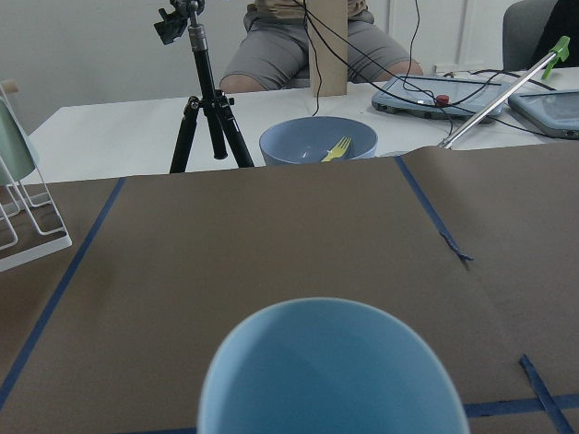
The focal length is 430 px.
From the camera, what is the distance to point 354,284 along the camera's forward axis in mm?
409

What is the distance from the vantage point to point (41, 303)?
1.347 feet

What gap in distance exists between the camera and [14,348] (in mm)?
366

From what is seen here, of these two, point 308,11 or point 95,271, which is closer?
point 95,271

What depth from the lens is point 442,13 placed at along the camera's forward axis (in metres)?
2.288

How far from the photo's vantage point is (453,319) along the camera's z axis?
0.367 m

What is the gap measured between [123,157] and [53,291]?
548 mm

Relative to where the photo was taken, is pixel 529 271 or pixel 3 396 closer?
pixel 3 396

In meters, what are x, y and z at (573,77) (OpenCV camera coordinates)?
(0.783, -0.385, 1.178)

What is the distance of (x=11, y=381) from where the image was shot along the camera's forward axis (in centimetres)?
33.9

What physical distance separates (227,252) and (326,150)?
0.380 metres

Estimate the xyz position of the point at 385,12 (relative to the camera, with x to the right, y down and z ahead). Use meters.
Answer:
(0.507, -1.078, 2.259)

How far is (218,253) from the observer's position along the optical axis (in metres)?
0.460

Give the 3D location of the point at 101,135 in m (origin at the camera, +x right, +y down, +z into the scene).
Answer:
(-0.447, -0.194, 1.024)

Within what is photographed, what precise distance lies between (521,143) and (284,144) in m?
0.495

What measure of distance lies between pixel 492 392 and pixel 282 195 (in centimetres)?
32.7

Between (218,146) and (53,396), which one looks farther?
(218,146)

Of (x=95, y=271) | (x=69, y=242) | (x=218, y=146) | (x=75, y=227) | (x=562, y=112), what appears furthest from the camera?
(x=562, y=112)

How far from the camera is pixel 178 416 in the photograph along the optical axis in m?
0.307

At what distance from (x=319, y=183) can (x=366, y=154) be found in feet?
0.401

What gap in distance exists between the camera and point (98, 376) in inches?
13.32

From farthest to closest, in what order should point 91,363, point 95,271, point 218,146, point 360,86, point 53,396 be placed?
point 360,86 > point 218,146 > point 95,271 > point 91,363 > point 53,396

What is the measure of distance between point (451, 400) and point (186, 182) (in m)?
0.493
